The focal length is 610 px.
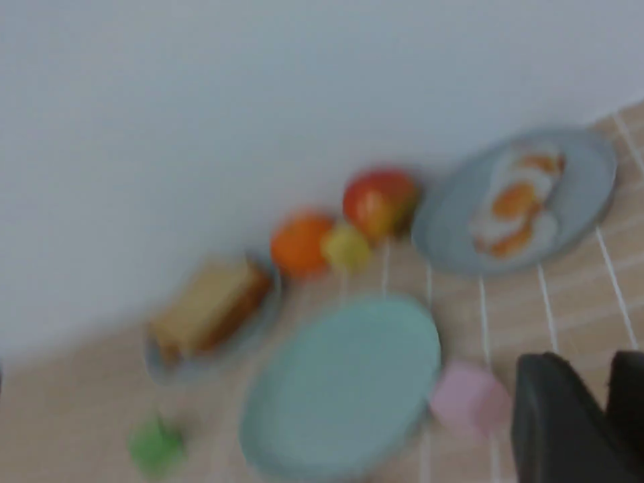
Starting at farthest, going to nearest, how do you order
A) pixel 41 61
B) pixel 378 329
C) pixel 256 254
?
pixel 256 254
pixel 41 61
pixel 378 329

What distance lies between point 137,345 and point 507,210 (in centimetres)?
51.1

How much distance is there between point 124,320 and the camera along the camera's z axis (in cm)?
86.3

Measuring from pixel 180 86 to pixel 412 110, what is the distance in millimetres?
224

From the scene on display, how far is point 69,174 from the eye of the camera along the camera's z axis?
2.242 feet

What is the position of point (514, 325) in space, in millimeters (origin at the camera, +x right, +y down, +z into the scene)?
(143, 63, 447)

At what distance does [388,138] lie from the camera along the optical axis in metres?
0.611

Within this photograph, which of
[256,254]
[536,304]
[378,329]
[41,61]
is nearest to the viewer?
[536,304]

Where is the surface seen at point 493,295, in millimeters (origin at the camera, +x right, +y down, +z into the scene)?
(137, 43, 482)

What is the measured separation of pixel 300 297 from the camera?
651mm

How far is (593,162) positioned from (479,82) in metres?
0.125

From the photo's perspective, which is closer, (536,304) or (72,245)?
(536,304)

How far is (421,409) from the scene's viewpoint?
42.3cm

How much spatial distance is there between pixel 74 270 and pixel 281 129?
1.200 ft

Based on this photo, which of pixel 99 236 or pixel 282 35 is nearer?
pixel 282 35

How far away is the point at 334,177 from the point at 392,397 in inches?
10.64

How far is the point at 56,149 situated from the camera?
0.660 meters

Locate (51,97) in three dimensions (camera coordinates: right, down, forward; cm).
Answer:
(-26.4, -14.1, 61.1)

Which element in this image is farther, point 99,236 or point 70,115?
point 99,236

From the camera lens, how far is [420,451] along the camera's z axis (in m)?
0.416

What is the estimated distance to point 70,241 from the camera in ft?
2.506

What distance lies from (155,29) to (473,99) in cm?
29.6

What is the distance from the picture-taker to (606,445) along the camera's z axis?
0.077 m
